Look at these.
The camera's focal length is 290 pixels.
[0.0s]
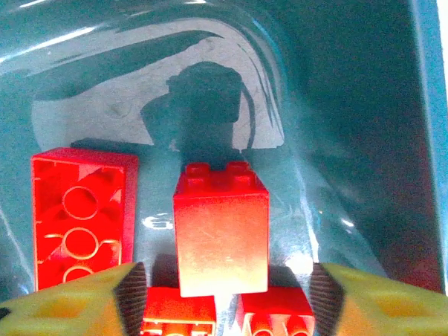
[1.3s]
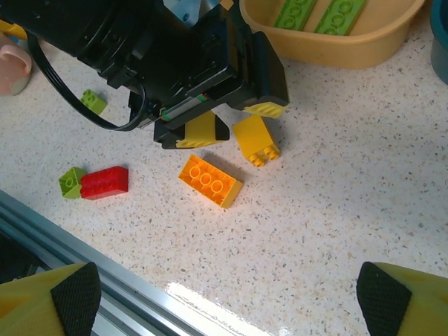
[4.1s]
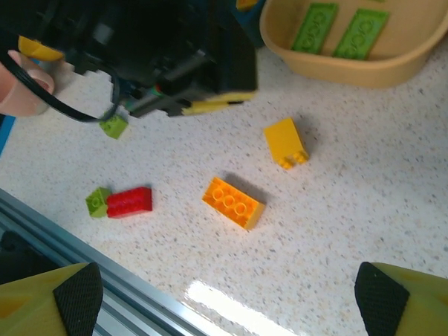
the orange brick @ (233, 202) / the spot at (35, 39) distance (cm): 22.3
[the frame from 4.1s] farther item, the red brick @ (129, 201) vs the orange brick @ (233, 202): red brick
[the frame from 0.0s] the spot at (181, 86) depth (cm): 11.3
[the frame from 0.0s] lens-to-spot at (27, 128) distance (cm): 11.2
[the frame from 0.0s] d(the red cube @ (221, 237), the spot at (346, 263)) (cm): 5.8
